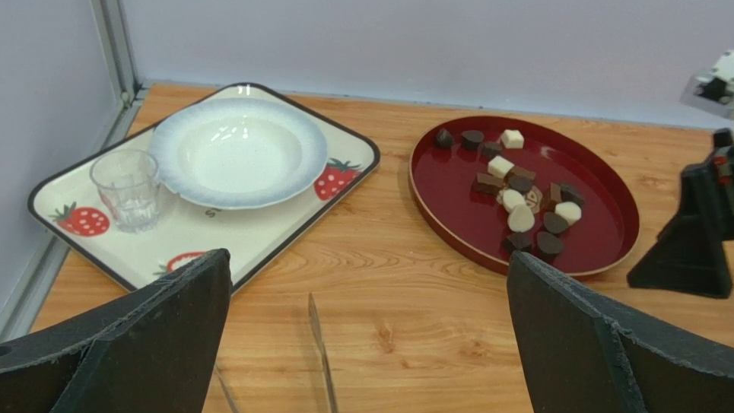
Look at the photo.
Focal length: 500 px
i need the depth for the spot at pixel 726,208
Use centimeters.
36.1 cm
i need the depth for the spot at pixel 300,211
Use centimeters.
57.6 cm
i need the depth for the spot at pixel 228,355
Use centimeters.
44.9 cm
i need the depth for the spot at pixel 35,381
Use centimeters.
6.4 cm
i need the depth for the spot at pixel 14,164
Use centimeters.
50.9 cm
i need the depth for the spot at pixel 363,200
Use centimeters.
61.7 cm
